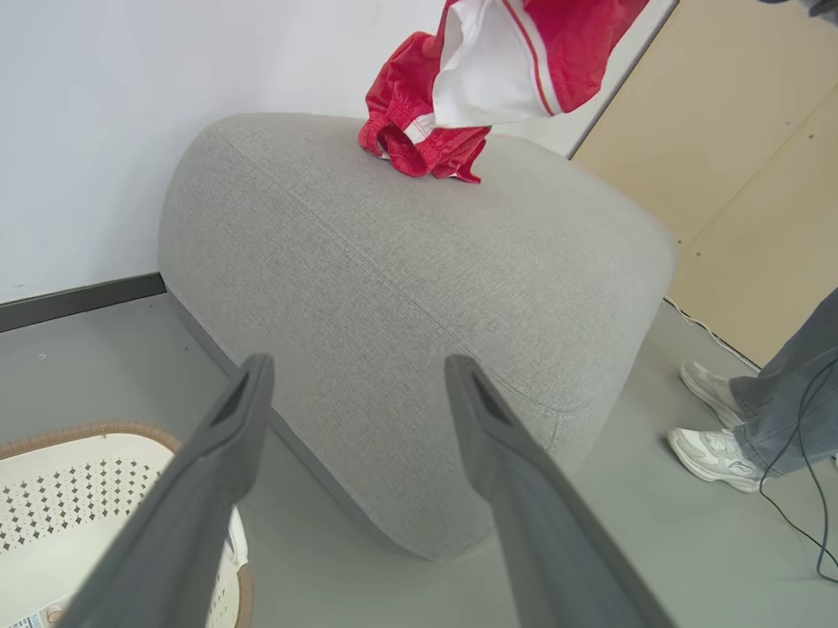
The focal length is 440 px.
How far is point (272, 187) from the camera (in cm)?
44.4
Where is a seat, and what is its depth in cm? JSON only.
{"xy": [404, 266], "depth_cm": 39.5}
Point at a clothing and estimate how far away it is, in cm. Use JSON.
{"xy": [413, 133], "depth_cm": 45.5}
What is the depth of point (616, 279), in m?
0.54
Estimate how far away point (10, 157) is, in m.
0.43
